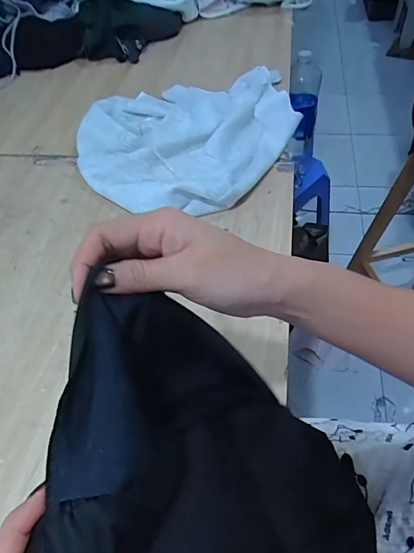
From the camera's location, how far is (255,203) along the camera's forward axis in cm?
61.7

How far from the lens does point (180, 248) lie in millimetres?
254

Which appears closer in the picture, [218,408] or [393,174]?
[218,408]

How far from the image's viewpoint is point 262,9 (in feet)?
3.180

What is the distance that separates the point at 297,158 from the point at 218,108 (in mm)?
438

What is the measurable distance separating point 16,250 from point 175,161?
0.896 feet

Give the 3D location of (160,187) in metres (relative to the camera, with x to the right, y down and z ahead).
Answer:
(-0.065, -0.124, 0.592)

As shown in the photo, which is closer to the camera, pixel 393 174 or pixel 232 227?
pixel 232 227

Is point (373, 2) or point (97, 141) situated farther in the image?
point (373, 2)

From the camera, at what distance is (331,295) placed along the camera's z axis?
0.923ft

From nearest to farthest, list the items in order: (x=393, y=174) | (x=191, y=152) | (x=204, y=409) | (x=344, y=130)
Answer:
(x=204, y=409), (x=191, y=152), (x=393, y=174), (x=344, y=130)

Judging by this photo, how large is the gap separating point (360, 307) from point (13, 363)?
0.386 meters

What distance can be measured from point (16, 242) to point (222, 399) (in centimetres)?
41.6

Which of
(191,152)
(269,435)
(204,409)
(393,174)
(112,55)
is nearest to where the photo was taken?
(204,409)

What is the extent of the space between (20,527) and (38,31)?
3.462 feet

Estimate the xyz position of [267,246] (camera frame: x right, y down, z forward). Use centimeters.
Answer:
(8.8, -4.3, 61.1)

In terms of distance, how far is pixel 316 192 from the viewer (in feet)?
3.917

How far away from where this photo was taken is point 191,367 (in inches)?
12.13

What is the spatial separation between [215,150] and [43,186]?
28.0cm

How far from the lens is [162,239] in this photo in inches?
10.02

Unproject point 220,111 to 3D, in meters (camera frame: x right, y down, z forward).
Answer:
(0.024, -0.291, 0.742)

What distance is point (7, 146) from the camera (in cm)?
75.9

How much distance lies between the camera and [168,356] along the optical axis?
0.945 ft
